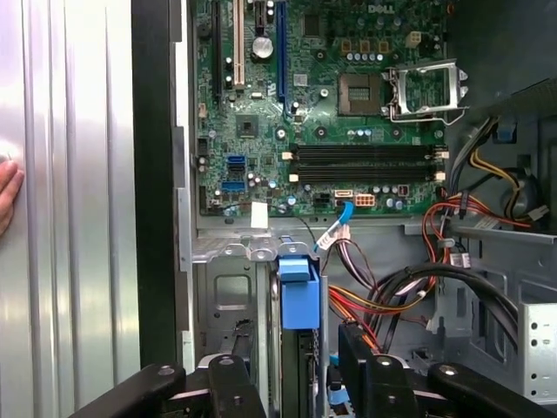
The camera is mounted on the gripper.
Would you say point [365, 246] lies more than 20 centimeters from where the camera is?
Yes.
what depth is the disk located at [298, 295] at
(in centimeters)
19.0 centimeters.
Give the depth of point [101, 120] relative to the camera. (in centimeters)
33.9 centimeters.
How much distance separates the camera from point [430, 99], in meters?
0.336 meters.
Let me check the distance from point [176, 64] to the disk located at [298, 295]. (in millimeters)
139 millimeters.
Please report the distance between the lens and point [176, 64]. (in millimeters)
177 millimeters.
